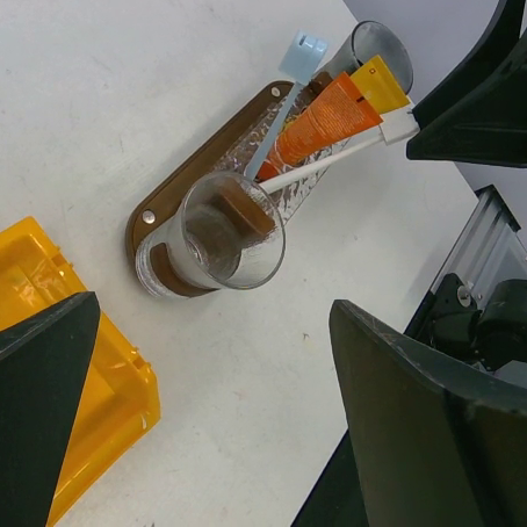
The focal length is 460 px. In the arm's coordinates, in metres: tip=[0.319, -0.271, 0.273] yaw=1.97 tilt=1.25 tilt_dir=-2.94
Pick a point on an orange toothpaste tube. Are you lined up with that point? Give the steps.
Orange toothpaste tube: at (339, 114)
Going straight down, the gripper lands at: (61, 358)
Offset right in the image ~ 0.149 m
Offset up in the image ~ 0.175 m
Image right, in the arm's axes = (cos(yaw), sin(yaw)) = (cos(1.97), sin(1.97)) = (-0.389, 0.921)
Image up, in the arm's axes = (-sin(yaw), cos(yaw)) = (-0.921, -0.389)
Move = offset right * image right + offset up * image up = 0.149 * (-0.389, 0.921) + 0.175 * (-0.921, -0.389) = (-0.219, 0.069) m
New position = tip + move = (0.319, -0.271) + (-0.219, 0.069) = (0.100, -0.202) m
Distance to move = sqrt((-0.219)**2 + 0.069**2) = 0.230 m
Lined up (within 0.02 m)? 0.230 >= 0.02, so no
